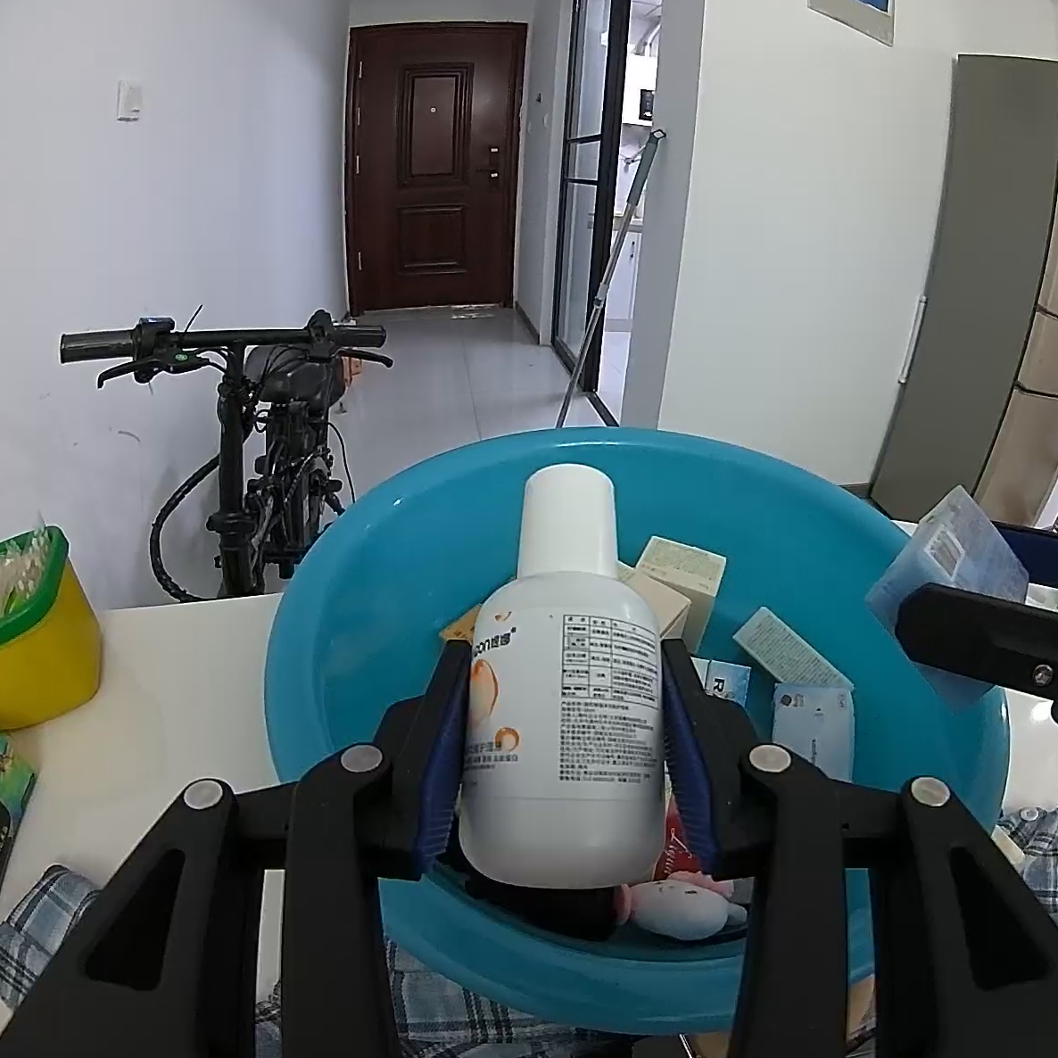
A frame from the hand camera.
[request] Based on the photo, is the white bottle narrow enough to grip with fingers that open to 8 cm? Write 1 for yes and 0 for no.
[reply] 1
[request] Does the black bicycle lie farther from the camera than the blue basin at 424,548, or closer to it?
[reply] farther
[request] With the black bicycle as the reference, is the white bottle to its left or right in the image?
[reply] right
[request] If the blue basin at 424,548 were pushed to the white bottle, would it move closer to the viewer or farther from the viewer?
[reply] closer
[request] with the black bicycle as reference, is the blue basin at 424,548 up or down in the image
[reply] down
